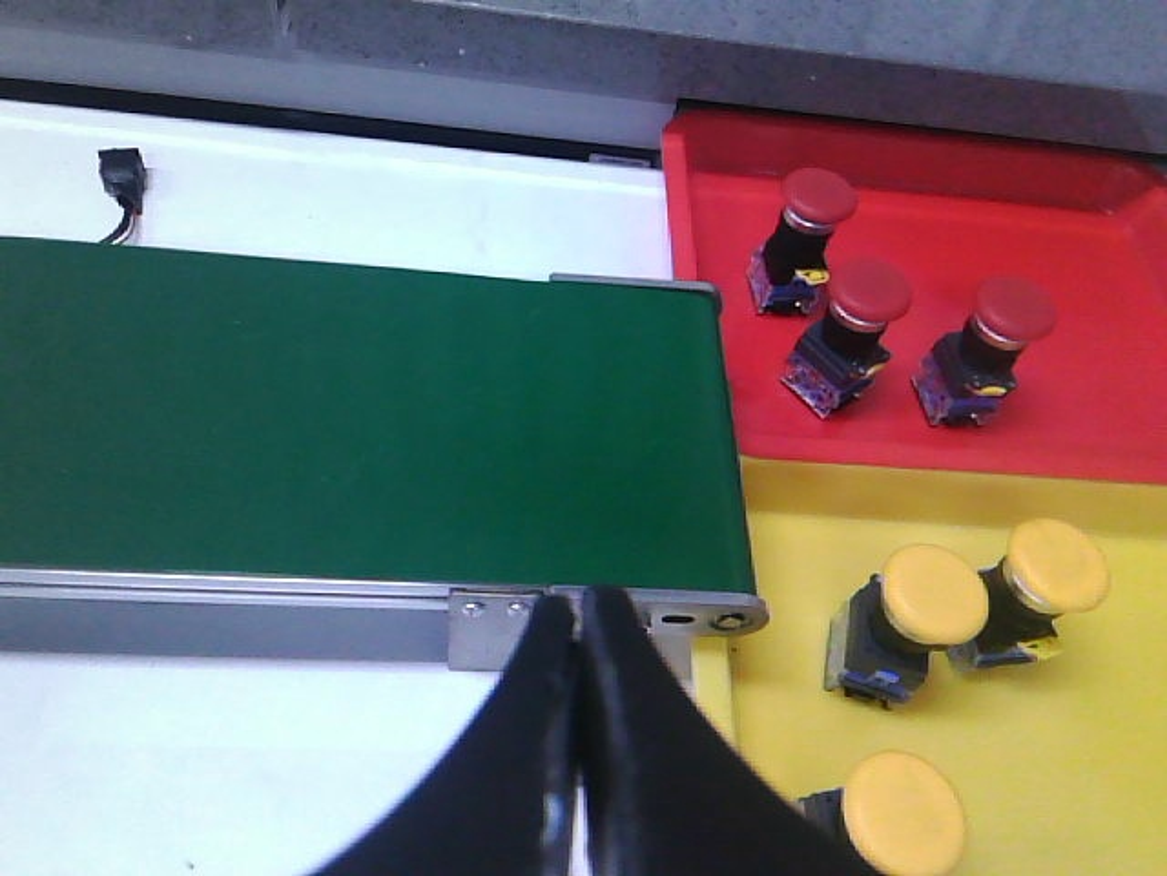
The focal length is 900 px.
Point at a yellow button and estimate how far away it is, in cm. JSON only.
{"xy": [901, 807], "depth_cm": 27.2}
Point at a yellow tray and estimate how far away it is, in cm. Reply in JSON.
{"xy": [1051, 749], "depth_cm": 36.7}
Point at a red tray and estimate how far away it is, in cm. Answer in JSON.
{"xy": [958, 208], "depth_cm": 56.8}
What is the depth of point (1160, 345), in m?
0.516
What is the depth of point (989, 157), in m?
0.547
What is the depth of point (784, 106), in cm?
52.0
